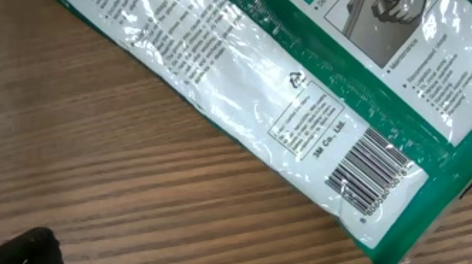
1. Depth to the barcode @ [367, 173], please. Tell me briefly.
23.1 cm, roughly.
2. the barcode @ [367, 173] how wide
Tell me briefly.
roughly 3.6 cm
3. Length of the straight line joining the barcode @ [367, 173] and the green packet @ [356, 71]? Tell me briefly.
The distance is about 5.2 cm.
